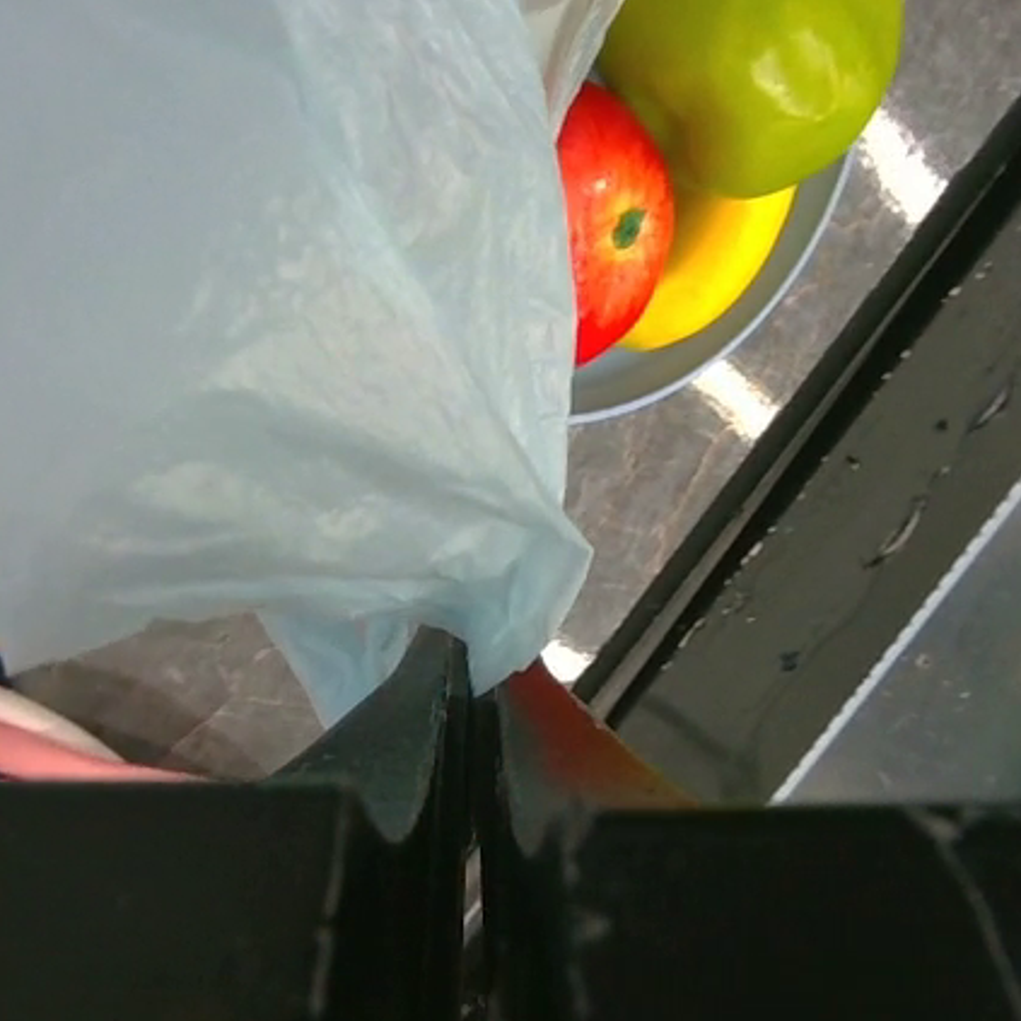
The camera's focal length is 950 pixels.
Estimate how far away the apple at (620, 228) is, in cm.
21.9
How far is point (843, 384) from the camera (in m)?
0.393
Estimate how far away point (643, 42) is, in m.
0.216
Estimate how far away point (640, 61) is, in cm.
22.0
